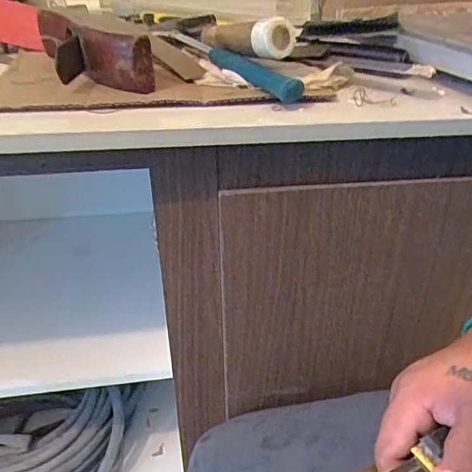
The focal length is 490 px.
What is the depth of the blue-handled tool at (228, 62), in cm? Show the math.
Edges: (168, 36), (304, 92)
Real size across the view: about 14.7 cm
Size in pixels = sqrt((304 - 168)^2 + (92 - 36)^2) = 147 px
Distance = focal length * real size / size in pixels = 490 * 14.7 / 147 = 49.0 cm
